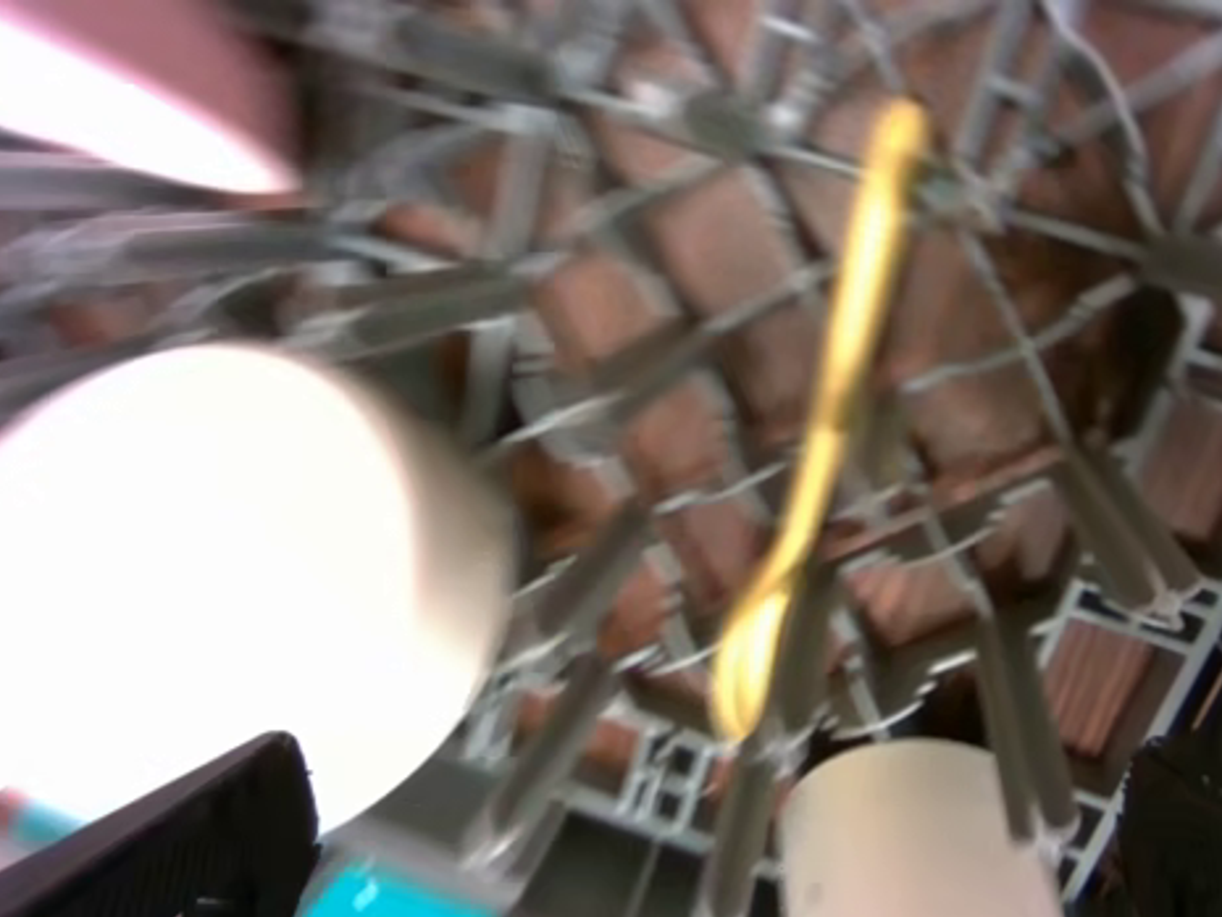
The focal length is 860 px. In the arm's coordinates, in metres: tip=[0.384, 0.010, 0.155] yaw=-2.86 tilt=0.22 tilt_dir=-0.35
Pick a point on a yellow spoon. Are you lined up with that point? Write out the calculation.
Yellow spoon: pixel (876, 235)
Spot straight below the gripper: (811, 459)
Gap right in the image ≈ 0.013 m
Gap up in the image ≈ 0.056 m
Image right, in the arm's axes = (cos(yaw), sin(yaw)) = (cos(-2.86), sin(-2.86)) = (-0.961, -0.278)
Image up, in the arm's axes = (-sin(yaw), cos(yaw)) = (0.278, -0.961)
Move = gap right · image right + gap up · image up = 0.013 · (-0.961, -0.278) + 0.056 · (0.278, -0.961) = (0.003, -0.057) m
Goal = tip + move = (0.384, 0.010) + (0.003, -0.057) = (0.387, -0.047) m
Distance to move = √(0.003² + (-0.057)²) = 0.057 m
Lined up (within 0.02 m)? 0.057 ≥ 0.02, so no
